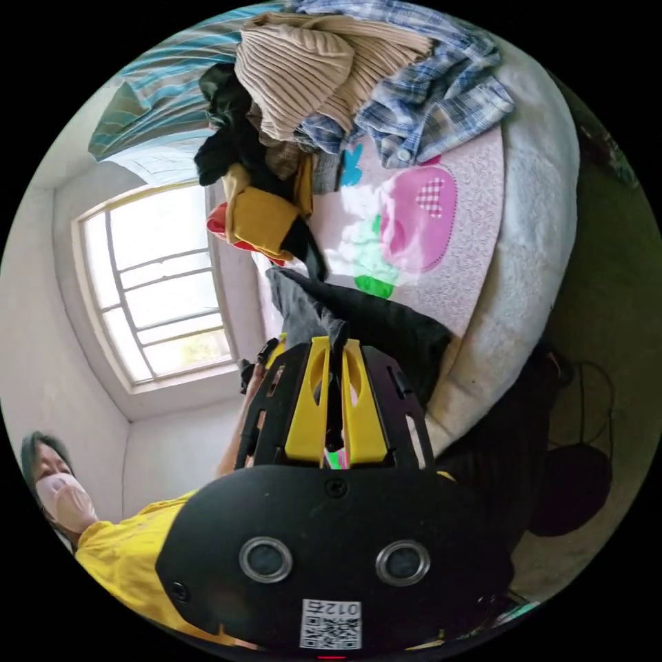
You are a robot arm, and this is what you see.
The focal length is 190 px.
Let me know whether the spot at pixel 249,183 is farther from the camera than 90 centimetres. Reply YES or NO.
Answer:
NO
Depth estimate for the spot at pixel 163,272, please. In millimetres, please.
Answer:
Looks like 1519 millimetres.
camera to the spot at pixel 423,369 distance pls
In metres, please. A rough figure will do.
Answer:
0.24 metres or so.
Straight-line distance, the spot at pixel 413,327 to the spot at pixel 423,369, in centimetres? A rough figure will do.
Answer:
Close to 6 centimetres.
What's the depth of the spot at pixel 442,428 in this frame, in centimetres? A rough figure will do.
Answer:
Close to 24 centimetres.
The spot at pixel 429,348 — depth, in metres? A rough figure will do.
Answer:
Roughly 0.22 metres.
